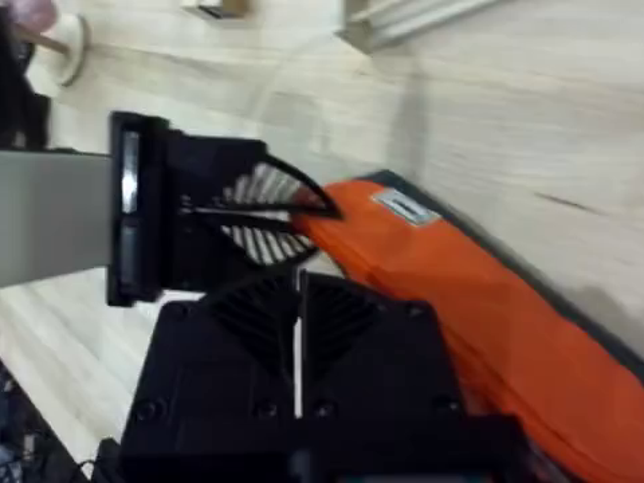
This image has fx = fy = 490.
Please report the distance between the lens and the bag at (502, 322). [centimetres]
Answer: It's roughly 23.7 centimetres from the lens.
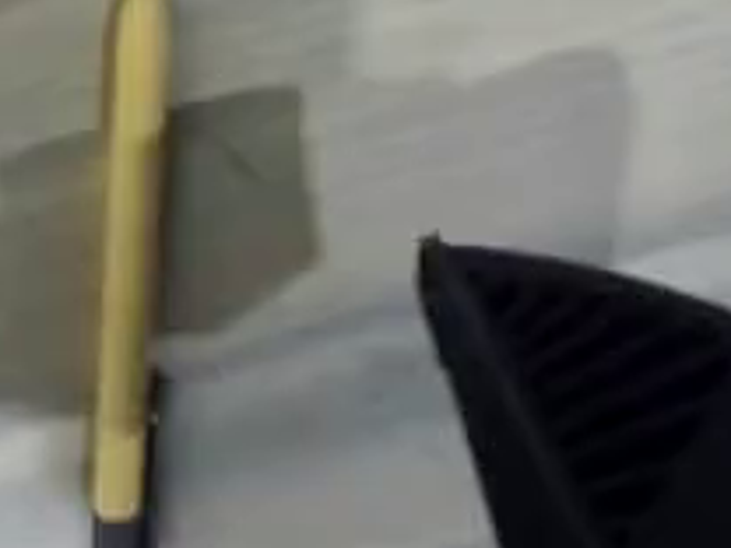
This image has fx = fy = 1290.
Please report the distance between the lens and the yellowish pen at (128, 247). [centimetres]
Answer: It's roughly 25.1 centimetres from the lens.
